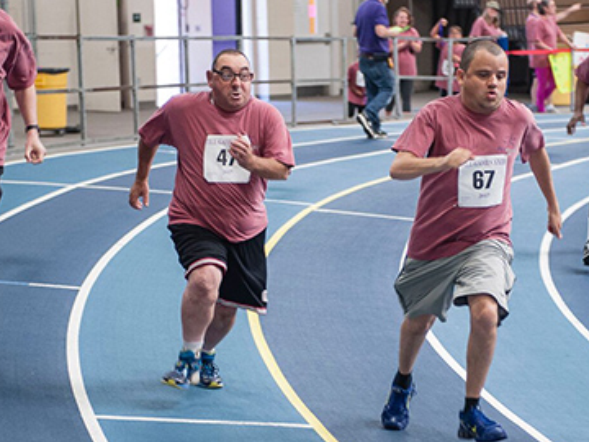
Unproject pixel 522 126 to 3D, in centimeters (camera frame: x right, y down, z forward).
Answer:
(111, -46, 599)

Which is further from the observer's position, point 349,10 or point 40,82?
point 349,10

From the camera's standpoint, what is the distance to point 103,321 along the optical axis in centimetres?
832

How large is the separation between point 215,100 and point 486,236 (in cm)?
172

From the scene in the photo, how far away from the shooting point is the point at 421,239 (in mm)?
6028

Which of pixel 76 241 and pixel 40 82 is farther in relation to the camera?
pixel 40 82

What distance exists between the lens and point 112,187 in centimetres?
1398

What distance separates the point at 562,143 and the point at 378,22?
3353 millimetres

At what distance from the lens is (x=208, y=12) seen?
27950mm

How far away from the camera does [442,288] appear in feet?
19.2

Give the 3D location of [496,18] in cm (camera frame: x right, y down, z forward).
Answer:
(347, -348, 2127)

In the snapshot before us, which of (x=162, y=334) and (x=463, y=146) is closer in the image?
(x=463, y=146)

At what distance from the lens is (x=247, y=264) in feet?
21.8

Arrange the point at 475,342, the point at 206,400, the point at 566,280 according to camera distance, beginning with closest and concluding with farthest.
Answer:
1. the point at 475,342
2. the point at 206,400
3. the point at 566,280

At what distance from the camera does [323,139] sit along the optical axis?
18676 millimetres

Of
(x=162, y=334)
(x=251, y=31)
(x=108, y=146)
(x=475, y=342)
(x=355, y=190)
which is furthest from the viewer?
(x=251, y=31)

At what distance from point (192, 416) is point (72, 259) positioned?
4.01 metres

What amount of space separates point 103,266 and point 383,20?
29.6 feet

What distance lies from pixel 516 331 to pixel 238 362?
2010 mm

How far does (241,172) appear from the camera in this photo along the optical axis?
661cm

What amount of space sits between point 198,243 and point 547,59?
16.7 m

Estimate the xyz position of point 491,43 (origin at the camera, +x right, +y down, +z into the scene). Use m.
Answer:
(0.92, -0.83, 5.80)

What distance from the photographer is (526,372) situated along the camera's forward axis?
7420 millimetres
